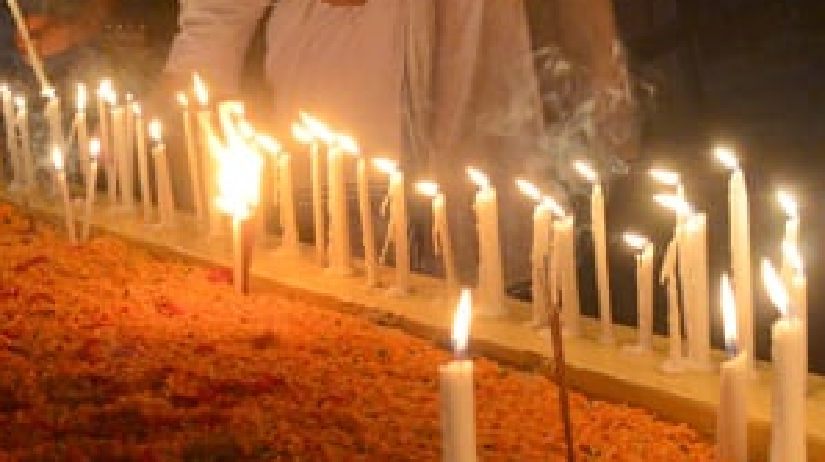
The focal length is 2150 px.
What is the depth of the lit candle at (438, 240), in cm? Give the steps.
Edges: (429, 179), (457, 290)
Physical size ≈ 23.6 cm
Size in pixels = √((457 - 429)² + (290 - 179)²) = 114 px
Distance = focal length · physical size / size in pixels = 2150 · 23.6 / 114 = 445.1 cm
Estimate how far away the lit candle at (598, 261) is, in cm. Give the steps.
Edges: (585, 161), (612, 340)
Physical size ≈ 34.1 cm
Size in pixels = √((612 - 585)² + (340 - 161)²) = 181 px
Distance = focal length · physical size / size in pixels = 2150 · 34.1 / 181 = 405.1 cm
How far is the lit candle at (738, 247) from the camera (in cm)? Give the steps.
Edges: (731, 151), (751, 346)
Physical size ≈ 32.1 cm
Size in pixels = √((751 - 731)² + (346 - 151)²) = 196 px
Distance = focal length · physical size / size in pixels = 2150 · 32.1 / 196 = 352.1 cm
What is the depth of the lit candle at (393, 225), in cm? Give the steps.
Edges: (387, 158), (404, 292)
Physical size ≈ 28.5 cm
Size in pixels = √((404 - 387)² + (292 - 158)²) = 135 px
Distance = focal length · physical size / size in pixels = 2150 · 28.5 / 135 = 453.9 cm
